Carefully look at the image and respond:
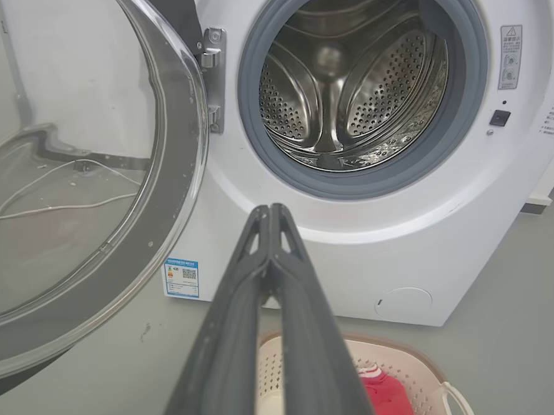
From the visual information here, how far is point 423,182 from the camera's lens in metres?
0.50

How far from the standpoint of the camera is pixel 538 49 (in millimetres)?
374

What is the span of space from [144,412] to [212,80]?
54.2 centimetres

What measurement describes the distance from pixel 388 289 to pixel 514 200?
27.2 centimetres

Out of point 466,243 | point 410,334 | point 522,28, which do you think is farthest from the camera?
point 410,334

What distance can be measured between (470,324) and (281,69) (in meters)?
0.77

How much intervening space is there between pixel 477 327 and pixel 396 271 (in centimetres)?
33.1

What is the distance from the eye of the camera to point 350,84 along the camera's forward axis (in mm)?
781

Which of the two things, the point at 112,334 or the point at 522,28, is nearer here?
the point at 522,28

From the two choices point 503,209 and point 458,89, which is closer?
point 458,89

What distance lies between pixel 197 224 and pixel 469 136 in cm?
46.0

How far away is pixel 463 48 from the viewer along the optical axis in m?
0.38

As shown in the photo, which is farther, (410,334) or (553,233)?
(553,233)

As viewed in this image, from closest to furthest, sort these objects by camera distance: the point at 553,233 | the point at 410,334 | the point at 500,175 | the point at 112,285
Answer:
the point at 112,285 < the point at 500,175 < the point at 410,334 < the point at 553,233

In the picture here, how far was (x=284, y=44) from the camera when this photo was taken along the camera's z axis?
2.385 ft

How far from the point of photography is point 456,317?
2.445ft

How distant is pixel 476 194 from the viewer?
485 mm

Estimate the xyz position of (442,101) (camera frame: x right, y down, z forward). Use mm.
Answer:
(243, -157, 446)

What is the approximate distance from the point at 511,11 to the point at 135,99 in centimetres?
44.9

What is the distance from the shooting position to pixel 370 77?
2.525ft

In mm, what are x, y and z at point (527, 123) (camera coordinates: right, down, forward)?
(355, -119, 423)

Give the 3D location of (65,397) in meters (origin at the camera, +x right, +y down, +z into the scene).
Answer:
(-0.359, 0.324, 0.517)

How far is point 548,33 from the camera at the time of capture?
357mm
